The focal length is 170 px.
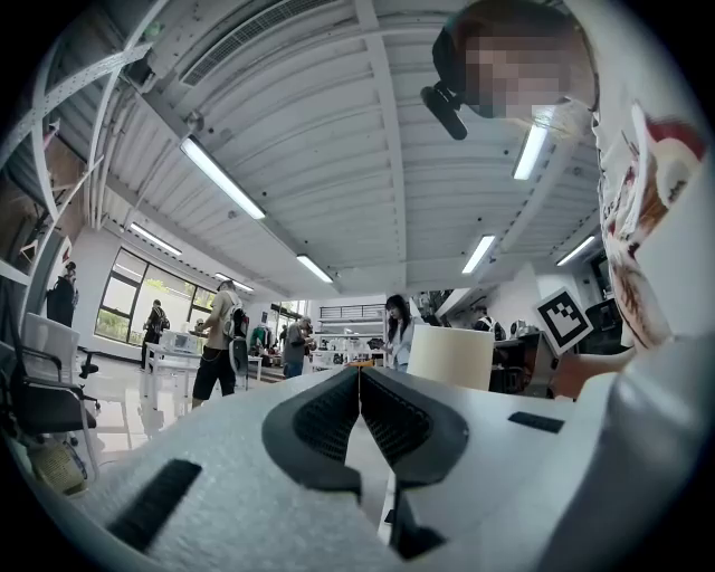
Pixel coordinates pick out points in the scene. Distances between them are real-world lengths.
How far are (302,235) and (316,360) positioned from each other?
3.190 meters

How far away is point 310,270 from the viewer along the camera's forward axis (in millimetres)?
4190

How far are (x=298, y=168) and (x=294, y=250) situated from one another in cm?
154.9

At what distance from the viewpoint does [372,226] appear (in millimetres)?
2661

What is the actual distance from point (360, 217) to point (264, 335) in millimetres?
5925

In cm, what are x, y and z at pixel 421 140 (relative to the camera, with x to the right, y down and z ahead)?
(65.8, -149.7, 135.5)

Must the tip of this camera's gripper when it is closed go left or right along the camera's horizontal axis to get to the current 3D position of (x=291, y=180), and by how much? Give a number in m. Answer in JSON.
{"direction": "left", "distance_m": 0.836}

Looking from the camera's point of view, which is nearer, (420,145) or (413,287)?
(420,145)

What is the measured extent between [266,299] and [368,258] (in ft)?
13.666

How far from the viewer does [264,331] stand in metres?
5.985

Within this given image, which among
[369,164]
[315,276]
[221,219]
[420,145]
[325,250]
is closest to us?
[420,145]

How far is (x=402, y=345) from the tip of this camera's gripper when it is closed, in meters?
1.632

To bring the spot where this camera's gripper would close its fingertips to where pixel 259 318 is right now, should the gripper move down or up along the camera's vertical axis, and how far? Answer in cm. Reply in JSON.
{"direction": "down", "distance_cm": 128.2}

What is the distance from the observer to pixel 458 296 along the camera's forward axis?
17.825 ft

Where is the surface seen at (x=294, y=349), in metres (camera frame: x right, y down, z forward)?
(-1.075, 1.085, 2.673)

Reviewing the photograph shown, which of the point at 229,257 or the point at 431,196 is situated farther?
the point at 229,257

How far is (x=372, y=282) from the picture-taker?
482.2cm

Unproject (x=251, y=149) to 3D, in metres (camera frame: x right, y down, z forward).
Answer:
(-1.153, -1.492, 1.360)

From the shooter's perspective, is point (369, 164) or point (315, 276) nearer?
point (369, 164)

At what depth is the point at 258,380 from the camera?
329.4cm

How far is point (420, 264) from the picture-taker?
383.8 cm

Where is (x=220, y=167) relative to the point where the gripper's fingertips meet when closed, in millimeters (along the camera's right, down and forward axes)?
(-1348, -1216, 1062)

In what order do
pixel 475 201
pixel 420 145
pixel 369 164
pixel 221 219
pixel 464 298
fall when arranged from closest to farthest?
pixel 420 145
pixel 369 164
pixel 475 201
pixel 221 219
pixel 464 298

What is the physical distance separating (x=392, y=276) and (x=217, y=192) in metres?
4.110

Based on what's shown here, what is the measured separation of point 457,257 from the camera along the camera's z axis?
3.306 metres

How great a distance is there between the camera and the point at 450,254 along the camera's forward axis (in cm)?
335.1

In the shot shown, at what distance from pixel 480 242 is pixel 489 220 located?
57.9cm
